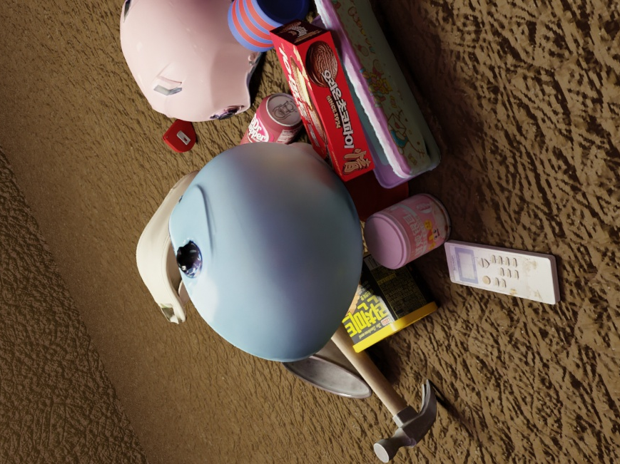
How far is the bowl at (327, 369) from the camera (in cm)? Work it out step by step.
Edge pixels: (327, 342), (371, 395)
Actual size ≈ 10.3 cm
Size in pixels = sqrt((371 - 327)^2 + (395 - 342)^2) = 69 px
Focal length ≈ 650 px
Distance from the camera = focal length * actual size / size in pixels = 650 * 10.3 / 69 = 97.0 cm
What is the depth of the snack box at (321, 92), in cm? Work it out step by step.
Edge pixels: (295, 21), (352, 179)
Actual size ≈ 18.6 cm
Size in pixels = sqrt((352 - 295)^2 + (179 - 21)^2) = 168 px
Distance from the camera = focal length * actual size / size in pixels = 650 * 18.6 / 168 = 72.0 cm
